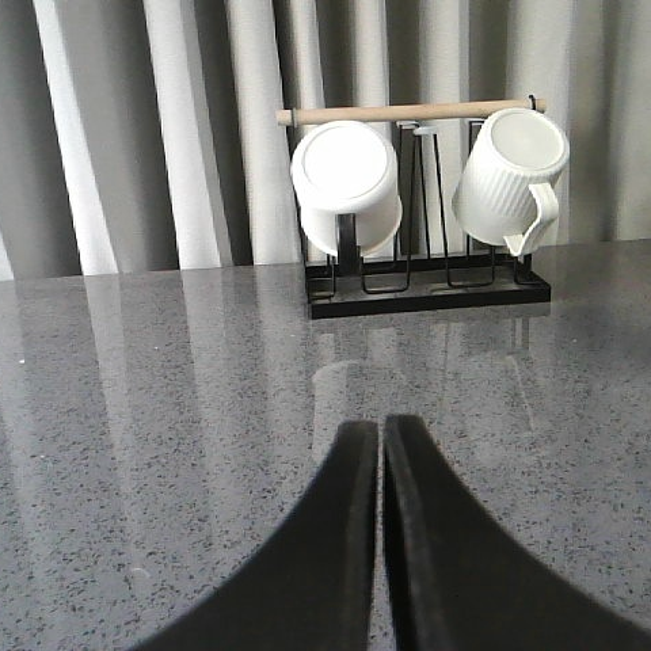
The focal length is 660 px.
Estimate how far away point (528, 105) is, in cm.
60.8
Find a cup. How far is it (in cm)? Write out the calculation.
Pixel: (506, 202)
Edges: (489, 243), (543, 116)
Apparent span = sqrt((543 - 489)**2 + (243 - 116)**2) = 138 px
Actual span ~ 11.7 cm
Distance = focal length * actual span / apparent span = 660 * 11.7 / 138 = 56.0 cm
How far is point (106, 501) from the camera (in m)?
0.344
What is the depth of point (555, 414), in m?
0.415
